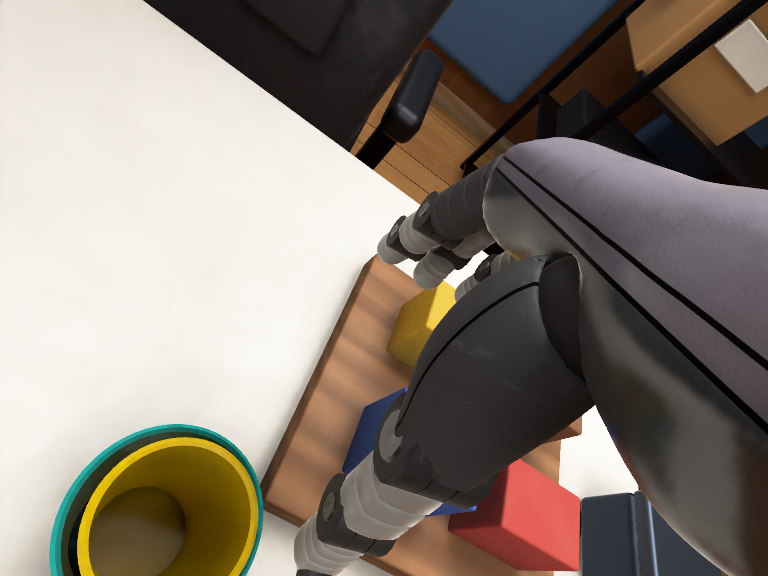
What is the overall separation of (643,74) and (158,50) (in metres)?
1.23

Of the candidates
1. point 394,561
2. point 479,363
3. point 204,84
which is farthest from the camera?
point 204,84

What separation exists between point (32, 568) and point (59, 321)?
11.7cm

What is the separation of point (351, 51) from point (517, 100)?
183.0 centimetres

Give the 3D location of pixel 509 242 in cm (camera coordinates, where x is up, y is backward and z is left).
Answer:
(1.0, -10.4, -2.8)

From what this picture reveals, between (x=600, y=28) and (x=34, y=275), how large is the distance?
2108mm

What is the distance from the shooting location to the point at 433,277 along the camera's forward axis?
0.673 ft

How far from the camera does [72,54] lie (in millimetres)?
325

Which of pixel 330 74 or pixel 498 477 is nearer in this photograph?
pixel 498 477

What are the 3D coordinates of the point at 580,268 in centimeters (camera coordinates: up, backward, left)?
(0.3, -7.2, -3.0)

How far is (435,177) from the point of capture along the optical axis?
1.92 m

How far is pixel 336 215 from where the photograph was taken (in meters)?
0.40

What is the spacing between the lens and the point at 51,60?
0.31m

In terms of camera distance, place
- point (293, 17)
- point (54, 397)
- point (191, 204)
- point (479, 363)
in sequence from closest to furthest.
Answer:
point (479, 363) < point (54, 397) < point (191, 204) < point (293, 17)

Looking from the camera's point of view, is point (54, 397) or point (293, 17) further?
point (293, 17)

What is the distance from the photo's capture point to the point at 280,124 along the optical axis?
0.41 meters

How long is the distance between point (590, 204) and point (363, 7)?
1.473ft

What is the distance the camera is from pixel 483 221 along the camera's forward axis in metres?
0.14

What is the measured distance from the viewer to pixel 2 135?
10.84 inches

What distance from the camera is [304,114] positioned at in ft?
1.80

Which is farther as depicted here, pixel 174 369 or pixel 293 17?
pixel 293 17

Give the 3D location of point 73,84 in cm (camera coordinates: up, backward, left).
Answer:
(13.8, -31.5, 21.1)

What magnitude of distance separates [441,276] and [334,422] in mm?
134
